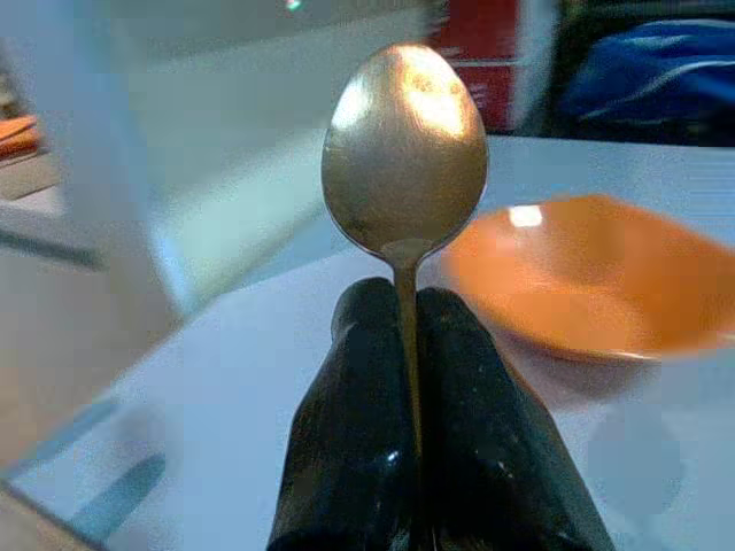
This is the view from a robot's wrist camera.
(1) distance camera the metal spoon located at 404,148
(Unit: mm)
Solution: 114 mm
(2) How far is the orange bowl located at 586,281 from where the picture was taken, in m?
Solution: 0.314 m
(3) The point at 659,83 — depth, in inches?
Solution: 24.4 in
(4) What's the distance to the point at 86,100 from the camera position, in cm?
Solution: 29.2 cm
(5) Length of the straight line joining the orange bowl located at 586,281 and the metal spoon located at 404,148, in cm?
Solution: 24.6 cm
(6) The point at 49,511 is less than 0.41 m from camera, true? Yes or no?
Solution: yes
